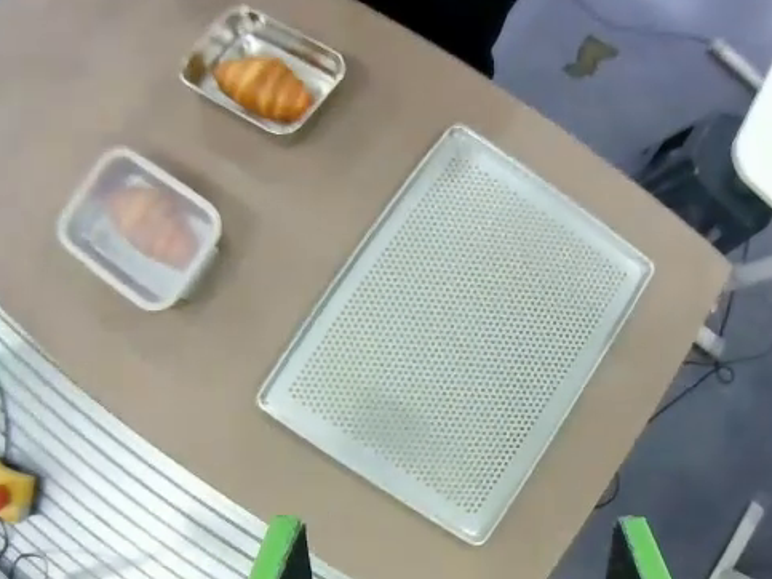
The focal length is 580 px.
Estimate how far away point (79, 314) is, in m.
0.598
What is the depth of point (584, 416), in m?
0.675
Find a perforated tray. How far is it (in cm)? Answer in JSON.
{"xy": [446, 352], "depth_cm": 65.5}
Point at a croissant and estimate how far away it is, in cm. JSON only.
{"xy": [261, 85], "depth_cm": 58.9}
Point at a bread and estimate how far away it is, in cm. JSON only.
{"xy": [147, 216], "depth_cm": 60.7}
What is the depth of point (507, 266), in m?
0.667
